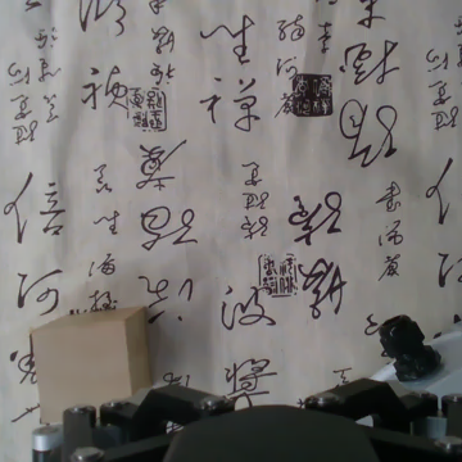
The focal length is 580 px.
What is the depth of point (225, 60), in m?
0.421
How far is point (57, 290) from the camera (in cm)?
41.7
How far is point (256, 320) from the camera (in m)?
0.420
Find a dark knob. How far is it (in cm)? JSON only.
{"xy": [417, 358], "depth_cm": 34.4}
